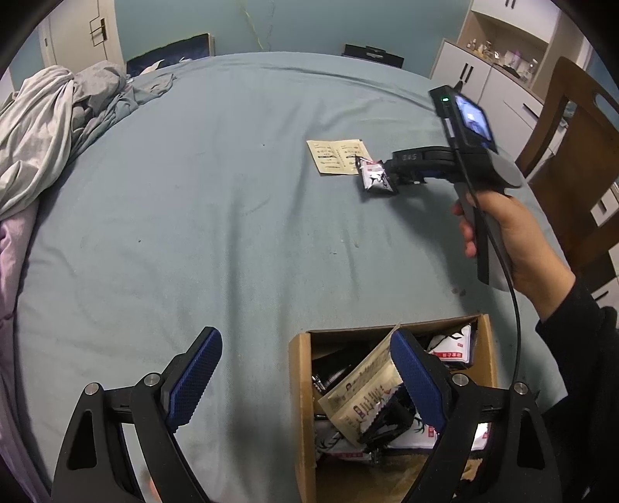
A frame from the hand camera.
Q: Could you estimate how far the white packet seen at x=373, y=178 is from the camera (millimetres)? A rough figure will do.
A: about 285 millimetres
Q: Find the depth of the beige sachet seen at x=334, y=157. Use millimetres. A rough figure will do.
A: about 327 millimetres
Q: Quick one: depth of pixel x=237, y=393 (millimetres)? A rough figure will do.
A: about 184 millimetres
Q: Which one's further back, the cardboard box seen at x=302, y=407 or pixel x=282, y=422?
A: pixel x=282, y=422
